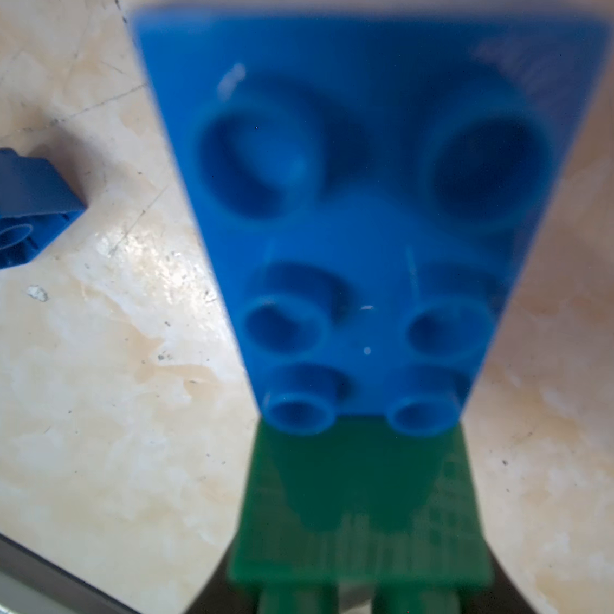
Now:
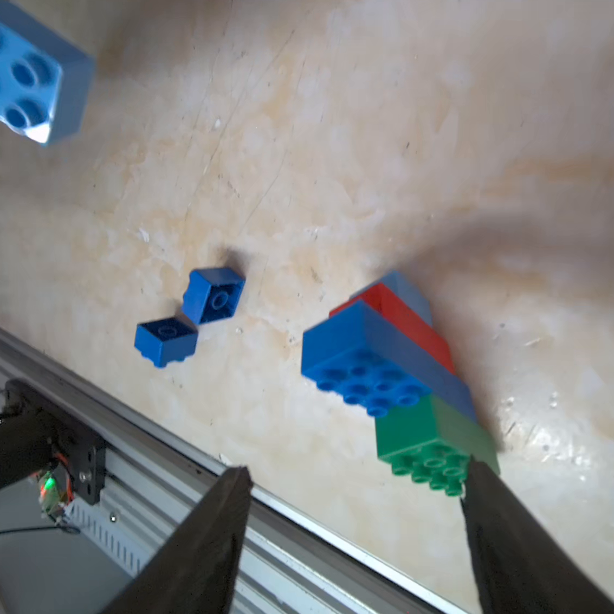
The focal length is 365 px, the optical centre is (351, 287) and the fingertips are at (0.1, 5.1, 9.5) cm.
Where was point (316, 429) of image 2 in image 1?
[170, 496]
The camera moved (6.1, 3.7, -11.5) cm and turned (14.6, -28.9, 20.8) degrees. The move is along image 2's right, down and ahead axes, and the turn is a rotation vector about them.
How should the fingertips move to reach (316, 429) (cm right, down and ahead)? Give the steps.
Match in image 1: (170, 496)
Lens distortion: small
Corrected for the turn = (170, 496) rotated by (-14.6, 28.9, -20.8) degrees = (462, 649)
Disparity in y = 649 - 429 = 220 px
Pixels from centre = 649 - 287 = 362 px
Depth = (focal length × move down - pixels from centre × move ahead) / disparity = (365 × 3.7 - 362 × (-11.5)) / 220 = (1350.5 - (-4163)) / 220 = 5513.5 / 220 = 25.1 cm
Right of the camera ≈ -2.4 cm
Down from the camera ≈ 9.1 cm
Offset = (right, down, depth) - fingertips = (-2.4, 9.1, 25.1) - (0.1, 5.1, 9.5) = (-2.5, 4.0, 15.6) cm
Would the fingertips close on that exact spot? no
